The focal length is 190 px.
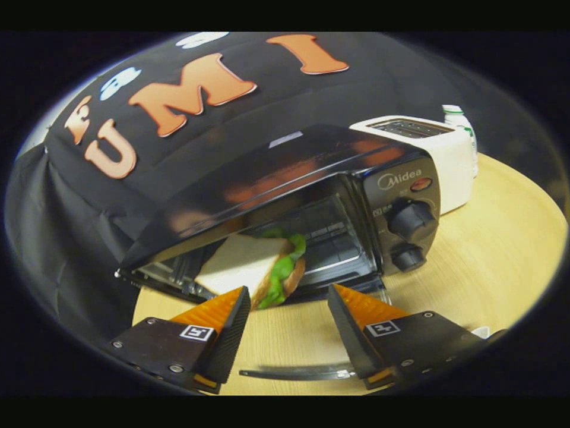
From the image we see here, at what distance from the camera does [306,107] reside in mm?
422

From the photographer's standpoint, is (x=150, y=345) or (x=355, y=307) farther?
(x=355, y=307)

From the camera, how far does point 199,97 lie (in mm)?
353

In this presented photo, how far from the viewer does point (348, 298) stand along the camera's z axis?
0.12 m

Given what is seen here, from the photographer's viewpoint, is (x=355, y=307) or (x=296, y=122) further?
(x=296, y=122)

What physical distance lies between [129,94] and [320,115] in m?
0.56

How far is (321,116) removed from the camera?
0.44 meters

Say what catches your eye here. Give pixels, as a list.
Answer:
- black toaster oven [317,178]
- wooden table [496,262]
- white bottle [463,121]
- white pop-up toaster [436,152]

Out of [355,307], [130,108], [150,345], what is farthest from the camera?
[130,108]

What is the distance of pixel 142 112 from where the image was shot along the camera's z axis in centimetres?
32.3

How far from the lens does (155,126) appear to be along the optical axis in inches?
14.56

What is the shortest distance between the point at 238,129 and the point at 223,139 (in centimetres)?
5.2

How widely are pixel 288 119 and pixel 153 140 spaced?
398 mm

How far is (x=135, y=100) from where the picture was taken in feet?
0.94

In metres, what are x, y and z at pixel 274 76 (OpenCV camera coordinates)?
(-0.003, -0.344, 0.351)

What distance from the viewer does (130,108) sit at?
0.30 m

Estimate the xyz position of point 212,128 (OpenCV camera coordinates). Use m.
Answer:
(-0.183, -0.236, 0.427)

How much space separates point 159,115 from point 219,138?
199mm
